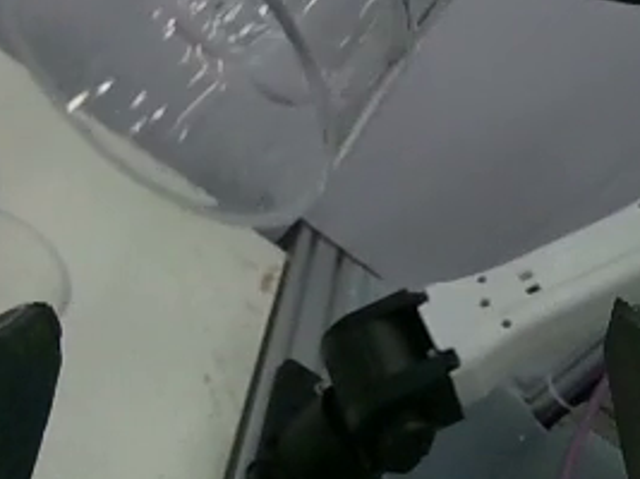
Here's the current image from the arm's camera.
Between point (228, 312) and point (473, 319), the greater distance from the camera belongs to point (228, 312).
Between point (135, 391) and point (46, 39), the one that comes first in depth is point (46, 39).
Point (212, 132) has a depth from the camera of 19cm.
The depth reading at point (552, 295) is 54cm.
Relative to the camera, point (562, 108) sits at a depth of 79cm.
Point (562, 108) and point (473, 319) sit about 31cm from each other.
